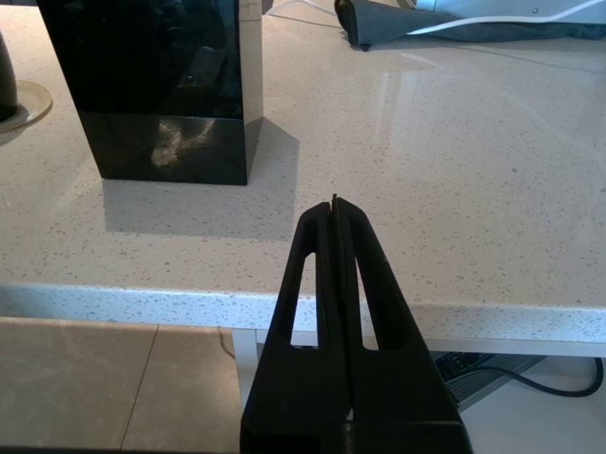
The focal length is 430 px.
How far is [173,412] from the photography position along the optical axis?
1085 mm

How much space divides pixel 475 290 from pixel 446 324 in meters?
0.03

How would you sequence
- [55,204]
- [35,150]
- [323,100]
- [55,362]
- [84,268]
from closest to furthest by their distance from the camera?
[84,268] → [55,204] → [35,150] → [323,100] → [55,362]

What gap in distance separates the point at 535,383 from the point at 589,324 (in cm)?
85.1

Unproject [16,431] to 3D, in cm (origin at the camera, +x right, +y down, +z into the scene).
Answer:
(-72.0, 51.5, 104.4)

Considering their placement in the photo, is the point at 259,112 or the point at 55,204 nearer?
the point at 55,204

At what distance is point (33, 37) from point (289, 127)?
1.308 feet

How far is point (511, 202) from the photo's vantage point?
357 mm

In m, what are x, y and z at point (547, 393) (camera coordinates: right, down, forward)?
(0.584, 0.399, 1.007)

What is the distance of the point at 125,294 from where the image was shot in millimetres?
278

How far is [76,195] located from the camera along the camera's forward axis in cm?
33.7

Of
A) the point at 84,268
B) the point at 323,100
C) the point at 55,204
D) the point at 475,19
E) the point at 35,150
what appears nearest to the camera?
the point at 84,268

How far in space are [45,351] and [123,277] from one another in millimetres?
1143

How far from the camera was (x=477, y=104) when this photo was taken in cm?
47.3

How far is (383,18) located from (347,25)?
0.05 meters

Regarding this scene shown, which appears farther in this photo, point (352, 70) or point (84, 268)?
point (352, 70)

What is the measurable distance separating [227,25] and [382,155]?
0.18 m

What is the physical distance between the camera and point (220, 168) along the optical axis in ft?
1.14

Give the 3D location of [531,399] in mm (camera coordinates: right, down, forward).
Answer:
(536, 407, 991)

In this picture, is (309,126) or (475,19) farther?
(475,19)

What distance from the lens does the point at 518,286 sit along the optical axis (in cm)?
29.4

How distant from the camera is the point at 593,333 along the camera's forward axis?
296 mm

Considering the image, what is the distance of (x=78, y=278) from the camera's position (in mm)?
279
